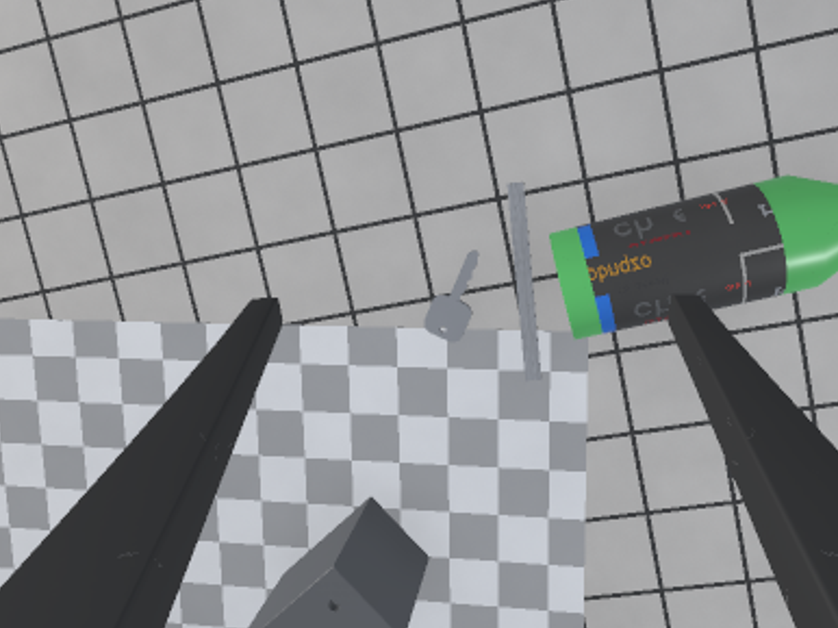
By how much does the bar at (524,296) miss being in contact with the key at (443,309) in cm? 2.1
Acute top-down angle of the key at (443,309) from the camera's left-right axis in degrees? 68
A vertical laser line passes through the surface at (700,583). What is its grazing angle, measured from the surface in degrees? 90
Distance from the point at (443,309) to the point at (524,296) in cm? 4.9
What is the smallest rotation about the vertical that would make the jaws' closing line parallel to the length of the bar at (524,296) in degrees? 85
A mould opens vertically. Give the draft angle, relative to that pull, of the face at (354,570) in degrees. 1
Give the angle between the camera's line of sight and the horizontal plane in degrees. 73
